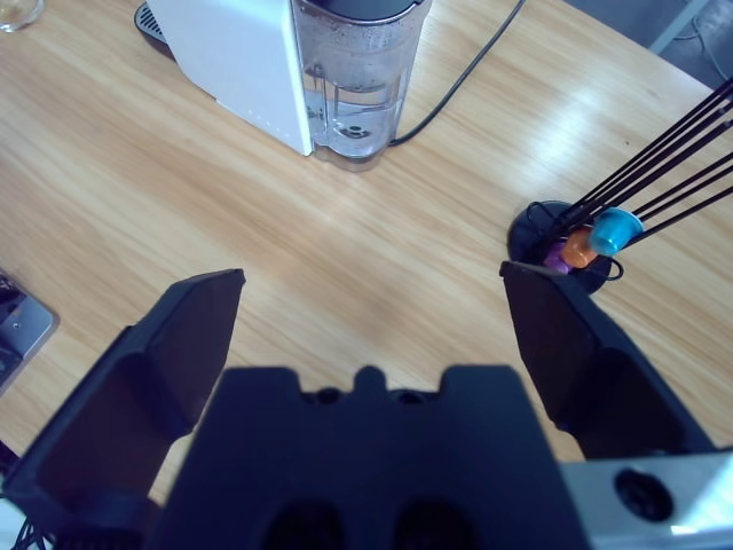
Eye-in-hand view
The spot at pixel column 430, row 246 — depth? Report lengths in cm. around 35.7 centimetres
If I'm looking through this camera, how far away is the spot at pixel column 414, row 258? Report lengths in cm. around 35.2 centimetres
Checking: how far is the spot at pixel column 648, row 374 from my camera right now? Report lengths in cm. around 6.7 centimetres
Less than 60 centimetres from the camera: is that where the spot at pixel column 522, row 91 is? yes
